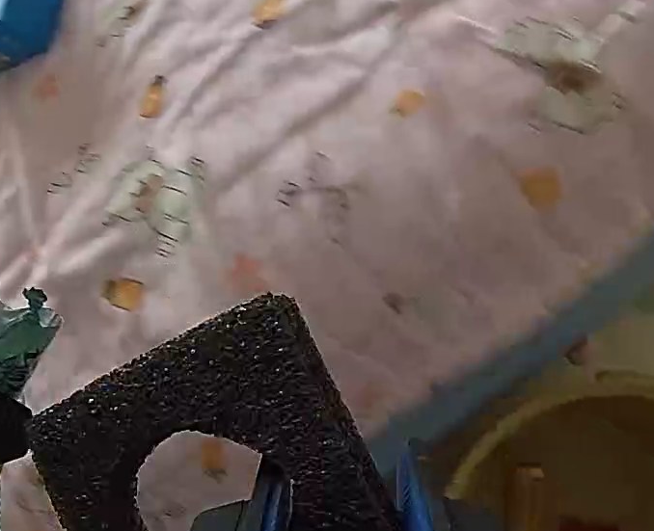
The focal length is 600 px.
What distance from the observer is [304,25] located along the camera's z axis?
263 mm

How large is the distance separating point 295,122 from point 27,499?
235 millimetres

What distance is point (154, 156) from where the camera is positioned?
0.27 metres

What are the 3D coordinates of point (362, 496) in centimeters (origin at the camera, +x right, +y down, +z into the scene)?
(0.6, 4.2, 10.2)

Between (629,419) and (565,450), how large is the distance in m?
0.09

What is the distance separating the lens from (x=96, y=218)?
0.912 ft

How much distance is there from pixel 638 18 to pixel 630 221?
0.294ft

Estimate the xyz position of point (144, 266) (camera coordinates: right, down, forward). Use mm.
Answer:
(-84, 0, 264)

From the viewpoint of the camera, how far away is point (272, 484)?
4.00 inches

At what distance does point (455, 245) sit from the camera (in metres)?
0.23

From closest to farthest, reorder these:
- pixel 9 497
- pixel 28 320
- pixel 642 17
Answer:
pixel 28 320, pixel 642 17, pixel 9 497

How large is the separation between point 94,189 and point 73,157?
2.9 cm

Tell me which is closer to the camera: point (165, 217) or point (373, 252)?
point (373, 252)

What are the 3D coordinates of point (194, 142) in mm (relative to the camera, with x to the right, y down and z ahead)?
(-61, -58, 266)

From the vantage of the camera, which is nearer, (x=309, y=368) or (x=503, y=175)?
(x=309, y=368)

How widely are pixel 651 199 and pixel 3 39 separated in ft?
1.19

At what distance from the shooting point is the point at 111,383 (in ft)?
0.37

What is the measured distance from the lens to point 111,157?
11.26 inches

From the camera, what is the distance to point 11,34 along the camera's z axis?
0.30 m

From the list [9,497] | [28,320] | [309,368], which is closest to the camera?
[309,368]

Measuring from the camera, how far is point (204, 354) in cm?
11.0

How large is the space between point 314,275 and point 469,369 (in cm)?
7.9
